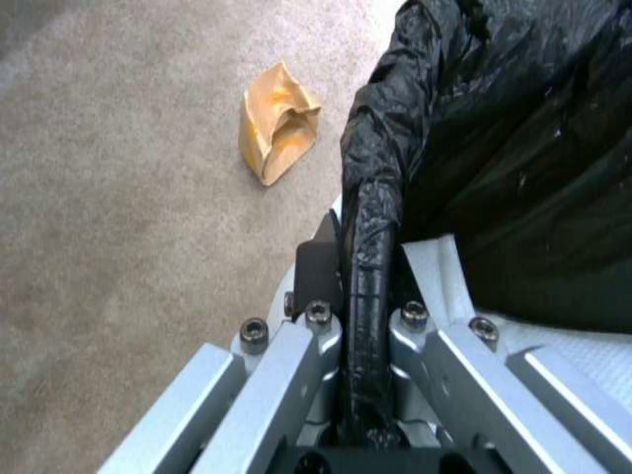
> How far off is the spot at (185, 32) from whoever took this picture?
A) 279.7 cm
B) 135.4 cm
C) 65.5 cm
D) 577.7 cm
C
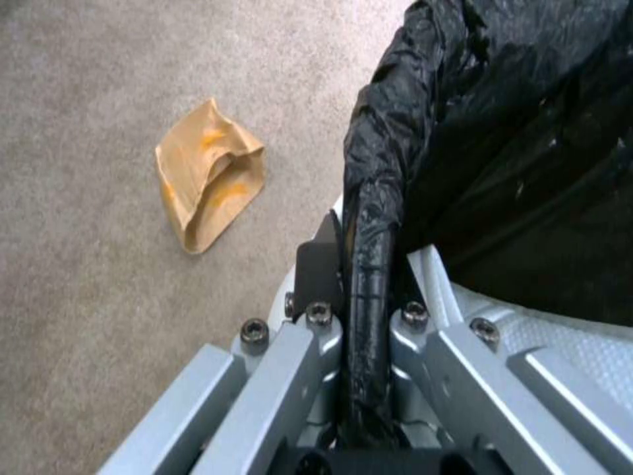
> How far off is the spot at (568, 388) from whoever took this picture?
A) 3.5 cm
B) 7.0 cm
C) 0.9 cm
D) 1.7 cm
B
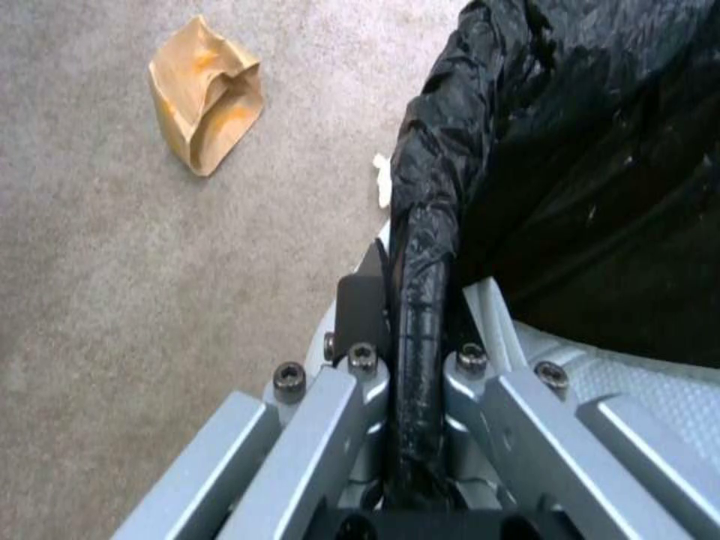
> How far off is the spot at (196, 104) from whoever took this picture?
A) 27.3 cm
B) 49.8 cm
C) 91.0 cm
B
